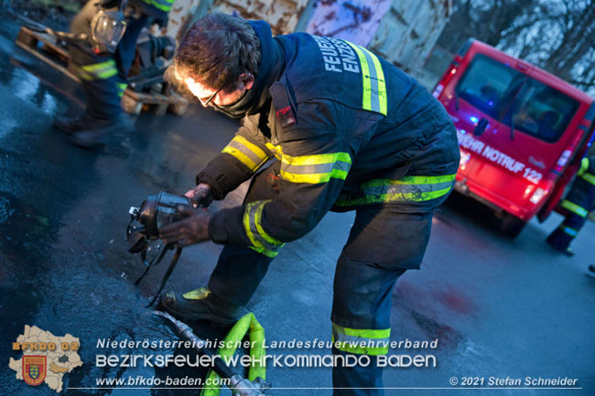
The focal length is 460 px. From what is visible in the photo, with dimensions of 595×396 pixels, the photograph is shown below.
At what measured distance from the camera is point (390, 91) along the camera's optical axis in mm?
1850

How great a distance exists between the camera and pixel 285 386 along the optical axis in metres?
2.41

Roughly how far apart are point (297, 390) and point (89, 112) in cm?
270

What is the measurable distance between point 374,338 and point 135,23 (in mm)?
3098

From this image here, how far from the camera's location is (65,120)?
3777 millimetres

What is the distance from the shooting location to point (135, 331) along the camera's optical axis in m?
2.24

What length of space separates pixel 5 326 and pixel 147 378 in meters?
0.64

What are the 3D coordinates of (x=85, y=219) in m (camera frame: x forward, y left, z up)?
(2.84, 1.32, -0.14)

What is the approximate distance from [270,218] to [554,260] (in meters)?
6.63

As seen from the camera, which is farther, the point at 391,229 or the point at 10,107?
the point at 10,107

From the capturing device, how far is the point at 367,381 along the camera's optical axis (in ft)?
6.25

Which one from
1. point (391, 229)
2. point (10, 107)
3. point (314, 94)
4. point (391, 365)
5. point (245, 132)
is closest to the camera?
point (314, 94)

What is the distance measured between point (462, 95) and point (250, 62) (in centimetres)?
562

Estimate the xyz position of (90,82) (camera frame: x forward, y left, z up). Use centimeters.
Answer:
(353, 161, 90)

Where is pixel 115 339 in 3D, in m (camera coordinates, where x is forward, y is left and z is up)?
(2.13, 0.85, -0.67)

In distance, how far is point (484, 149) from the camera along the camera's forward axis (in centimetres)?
643

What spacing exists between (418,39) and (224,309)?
330 inches

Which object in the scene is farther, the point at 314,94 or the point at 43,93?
the point at 43,93

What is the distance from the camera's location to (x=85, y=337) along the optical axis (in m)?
2.06

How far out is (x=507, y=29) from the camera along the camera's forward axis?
21.4 metres

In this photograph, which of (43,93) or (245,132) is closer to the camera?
(245,132)

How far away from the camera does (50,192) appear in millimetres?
2939

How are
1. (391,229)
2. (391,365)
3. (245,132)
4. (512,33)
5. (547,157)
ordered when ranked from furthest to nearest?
(512,33), (547,157), (391,365), (245,132), (391,229)
